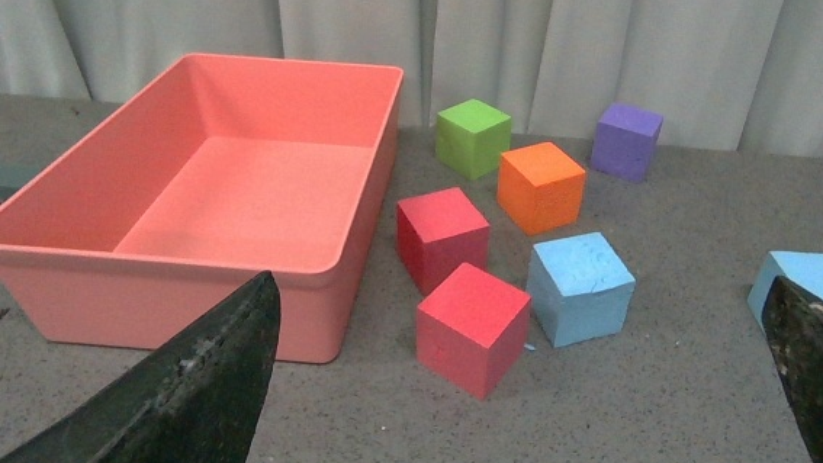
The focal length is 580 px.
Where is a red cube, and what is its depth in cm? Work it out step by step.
Location: (472, 321)
Edges: (442, 374), (500, 280)
Apparent span = sqrt((500 - 442)**2 + (374 - 280)**2) = 110 px
Actual span ~ 7.9 cm
Depth = focal length * actual span / apparent span = 580 * 7.9 / 110 = 41.7 cm
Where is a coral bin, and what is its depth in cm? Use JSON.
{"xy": [243, 166], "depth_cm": 63.5}
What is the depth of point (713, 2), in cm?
63.2
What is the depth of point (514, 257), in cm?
53.7
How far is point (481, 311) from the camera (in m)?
0.399
